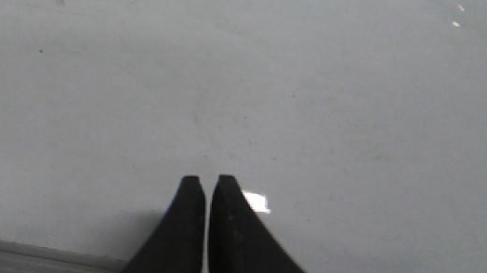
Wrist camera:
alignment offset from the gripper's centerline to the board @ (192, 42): left: 0.2 in and up: 1.1 in
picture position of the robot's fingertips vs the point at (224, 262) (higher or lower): higher
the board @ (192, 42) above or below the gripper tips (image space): above
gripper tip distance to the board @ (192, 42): 2.5 in
